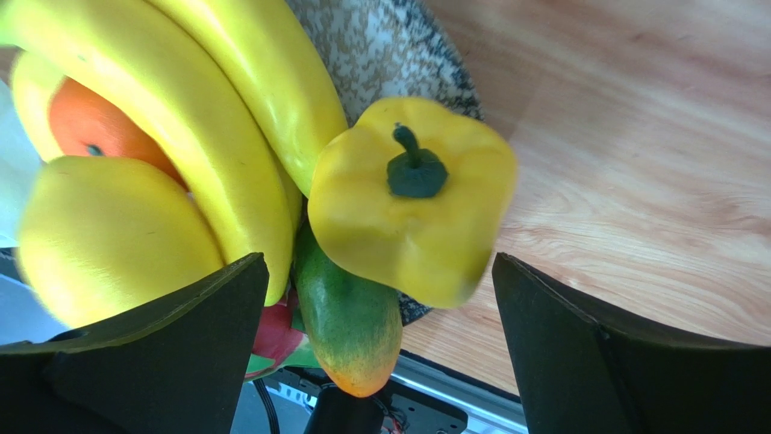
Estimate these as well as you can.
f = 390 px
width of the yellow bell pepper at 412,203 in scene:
6 cm.
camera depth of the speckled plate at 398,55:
16 cm.
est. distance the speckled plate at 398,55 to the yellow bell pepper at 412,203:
8 cm.
